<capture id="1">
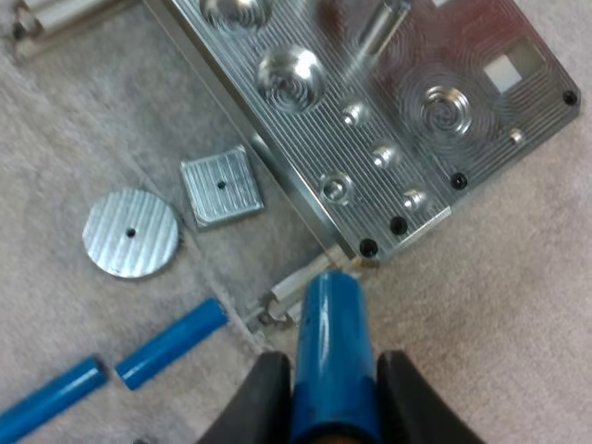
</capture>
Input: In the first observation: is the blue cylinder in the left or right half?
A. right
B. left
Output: B
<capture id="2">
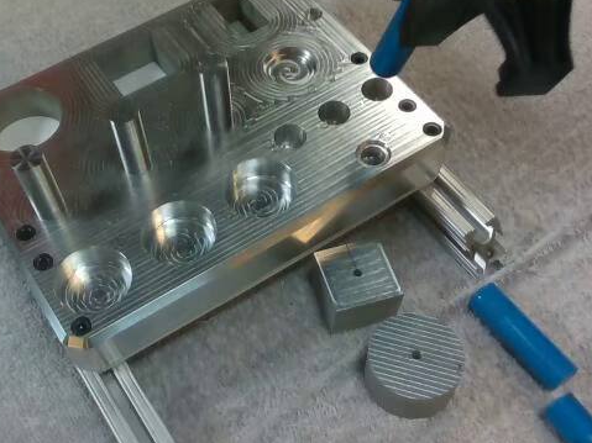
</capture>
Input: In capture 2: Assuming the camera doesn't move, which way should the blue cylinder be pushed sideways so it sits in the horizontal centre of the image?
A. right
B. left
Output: B
